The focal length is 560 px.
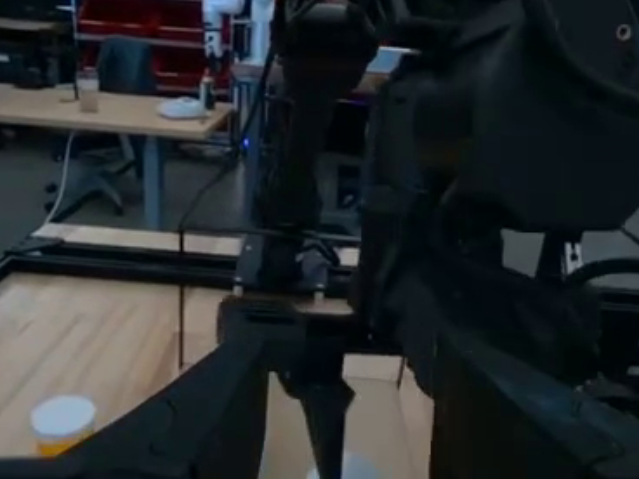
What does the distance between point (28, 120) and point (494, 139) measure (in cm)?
236.9

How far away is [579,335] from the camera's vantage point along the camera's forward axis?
20.6 centimetres

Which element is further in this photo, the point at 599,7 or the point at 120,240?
the point at 120,240

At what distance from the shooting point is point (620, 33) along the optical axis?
17.3cm

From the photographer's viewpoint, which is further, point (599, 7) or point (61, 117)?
point (61, 117)

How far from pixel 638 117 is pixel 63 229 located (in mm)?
886

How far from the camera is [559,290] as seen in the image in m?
0.223

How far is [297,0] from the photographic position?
46.2 cm

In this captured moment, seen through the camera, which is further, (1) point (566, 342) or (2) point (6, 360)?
(2) point (6, 360)

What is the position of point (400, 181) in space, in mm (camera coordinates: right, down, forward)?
(35, -25, 248)

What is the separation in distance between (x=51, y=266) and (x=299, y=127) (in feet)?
1.381

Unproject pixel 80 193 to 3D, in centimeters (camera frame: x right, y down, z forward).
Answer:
(-154.5, -29.7, 360.9)

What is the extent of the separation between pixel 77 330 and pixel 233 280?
0.212 meters

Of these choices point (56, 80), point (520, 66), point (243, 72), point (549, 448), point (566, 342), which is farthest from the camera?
point (56, 80)

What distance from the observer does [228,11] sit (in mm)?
2397

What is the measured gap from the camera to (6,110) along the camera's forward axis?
7.305 feet

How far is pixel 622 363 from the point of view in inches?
30.76

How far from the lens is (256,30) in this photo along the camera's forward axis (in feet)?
7.896

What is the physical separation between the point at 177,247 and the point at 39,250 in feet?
0.642

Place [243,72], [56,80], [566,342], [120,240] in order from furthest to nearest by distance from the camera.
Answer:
1. [56,80]
2. [243,72]
3. [120,240]
4. [566,342]

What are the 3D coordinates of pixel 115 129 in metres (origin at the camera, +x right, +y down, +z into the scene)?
(-0.783, -0.422, 2.152)

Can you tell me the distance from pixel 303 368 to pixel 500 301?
0.280 feet

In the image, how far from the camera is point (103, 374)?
56.5 cm
